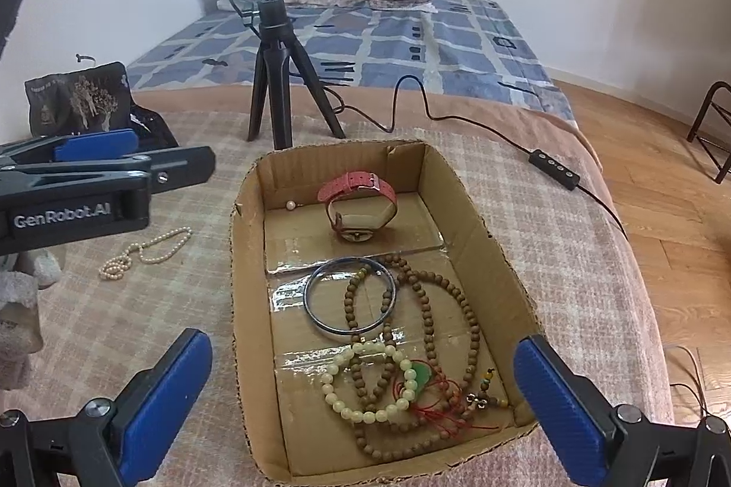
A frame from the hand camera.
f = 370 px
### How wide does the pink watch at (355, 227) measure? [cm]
6.0 cm

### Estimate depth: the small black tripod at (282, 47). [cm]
31.2 cm

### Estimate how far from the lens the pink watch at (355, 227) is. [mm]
314 mm

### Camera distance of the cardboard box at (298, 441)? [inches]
8.0 in

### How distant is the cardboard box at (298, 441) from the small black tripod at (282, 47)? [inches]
12.9 in

